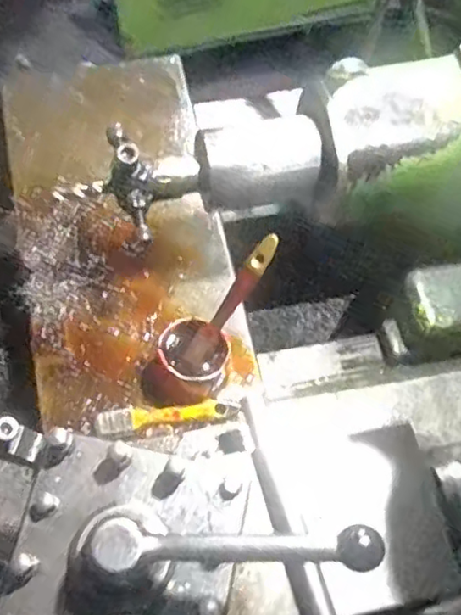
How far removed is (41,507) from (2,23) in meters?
1.56

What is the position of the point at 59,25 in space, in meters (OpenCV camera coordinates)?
(-0.400, -0.652, 1.530)

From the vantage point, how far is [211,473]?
41.4 centimetres

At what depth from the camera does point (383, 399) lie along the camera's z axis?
0.67 metres

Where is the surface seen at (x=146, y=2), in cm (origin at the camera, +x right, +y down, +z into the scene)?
(-19.3, -68.5, 150.2)

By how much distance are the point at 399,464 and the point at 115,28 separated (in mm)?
1324

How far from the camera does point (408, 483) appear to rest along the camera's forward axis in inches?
20.87

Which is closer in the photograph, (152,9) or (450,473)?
(450,473)

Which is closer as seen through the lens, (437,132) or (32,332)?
(437,132)

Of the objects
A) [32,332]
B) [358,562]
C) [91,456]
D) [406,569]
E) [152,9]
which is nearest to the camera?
[358,562]

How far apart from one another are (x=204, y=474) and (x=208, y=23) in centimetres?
137.7

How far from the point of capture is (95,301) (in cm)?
63.5

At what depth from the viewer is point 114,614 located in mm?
372

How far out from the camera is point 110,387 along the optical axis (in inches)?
23.45

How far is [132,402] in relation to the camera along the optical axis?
23.41 inches

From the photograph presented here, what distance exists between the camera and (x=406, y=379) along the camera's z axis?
2.255 ft

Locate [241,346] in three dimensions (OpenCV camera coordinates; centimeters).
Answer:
(1.0, 3.9, 62.8)

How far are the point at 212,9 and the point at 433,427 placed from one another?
3.970 feet

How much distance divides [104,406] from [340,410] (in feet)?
0.79

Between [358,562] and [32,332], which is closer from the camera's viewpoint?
[358,562]

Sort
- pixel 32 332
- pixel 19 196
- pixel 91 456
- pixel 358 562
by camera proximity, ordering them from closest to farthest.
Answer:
1. pixel 358 562
2. pixel 91 456
3. pixel 32 332
4. pixel 19 196

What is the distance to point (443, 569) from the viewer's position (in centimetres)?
50.2

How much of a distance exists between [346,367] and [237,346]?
170 mm
